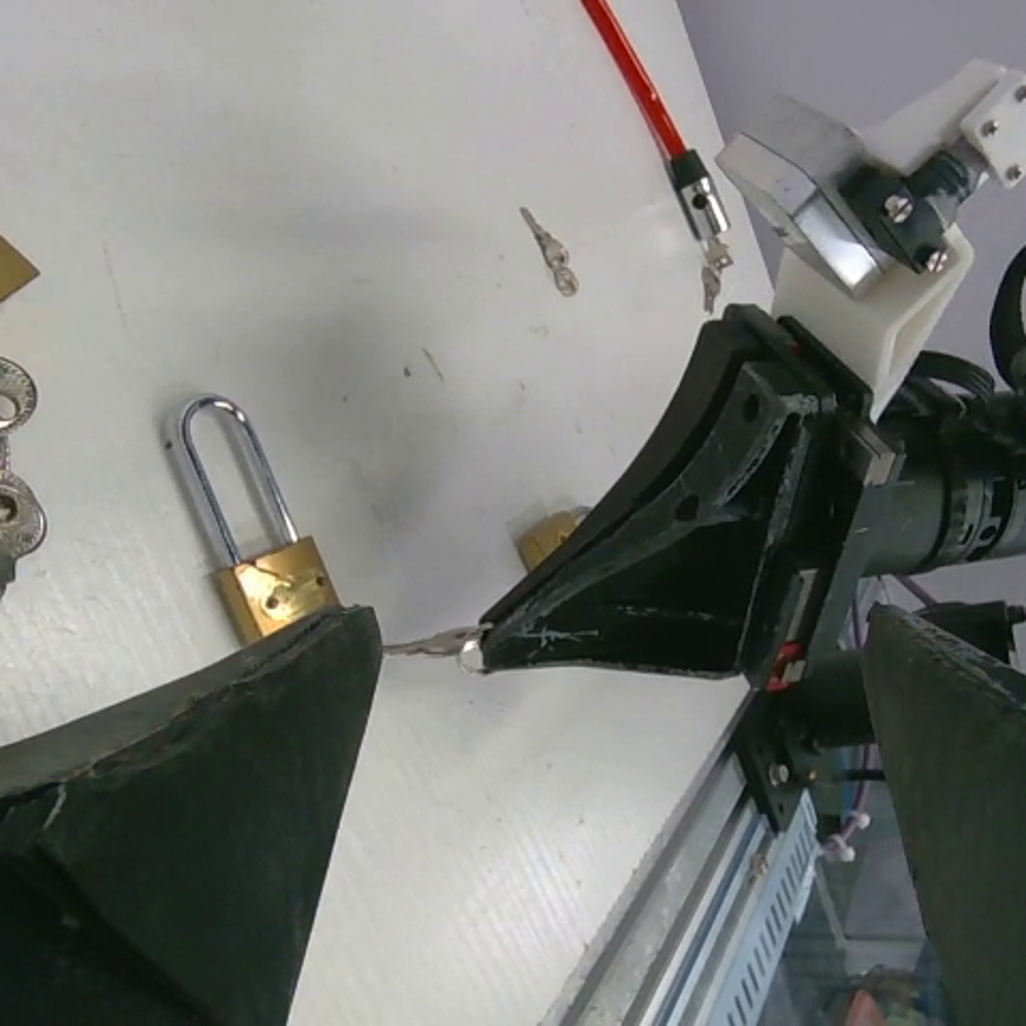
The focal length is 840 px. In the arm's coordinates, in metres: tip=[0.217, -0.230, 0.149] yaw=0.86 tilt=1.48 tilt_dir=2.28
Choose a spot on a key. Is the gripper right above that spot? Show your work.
Key: pixel (3, 533)
Going straight down, the gripper lands at: (188, 730)
Offset right in the image ~ -0.057 m
Offset up in the image ~ 0.030 m
Image right, in the arm's axes = (cos(yaw), sin(yaw)) = (cos(0.86), sin(0.86)) = (0.652, 0.758)
Image up, in the arm's axes = (-sin(yaw), cos(yaw)) = (-0.758, 0.652)
Move = offset right * image right + offset up * image up = -0.057 * (0.652, 0.758) + 0.030 * (-0.758, 0.652) = (-0.060, -0.024) m
New position = tip + move = (0.217, -0.230) + (-0.060, -0.024) = (0.157, -0.254) m
Distance to move = sqrt((-0.060)**2 + (-0.024)**2) = 0.065 m
Lined up (within 0.02 m)? 0.065 >= 0.02, so no
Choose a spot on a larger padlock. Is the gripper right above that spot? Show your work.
Larger padlock: pixel (274, 588)
Going straight down, the gripper lands at: (188, 730)
Offset right in the image ~ 0.007 m
Offset up in the image ~ 0.040 m
Image right, in the arm's axes = (cos(yaw), sin(yaw)) = (cos(0.86), sin(0.86)) = (0.652, 0.758)
Image up, in the arm's axes = (-sin(yaw), cos(yaw)) = (-0.758, 0.652)
Move = offset right * image right + offset up * image up = 0.007 * (0.652, 0.758) + 0.040 * (-0.758, 0.652) = (-0.026, 0.031) m
New position = tip + move = (0.217, -0.230) + (-0.026, 0.031) = (0.191, -0.199) m
Distance to move = sqrt((-0.026)**2 + 0.031**2) = 0.040 m
Lined up (within 0.02 m)? 0.040 >= 0.02, so no
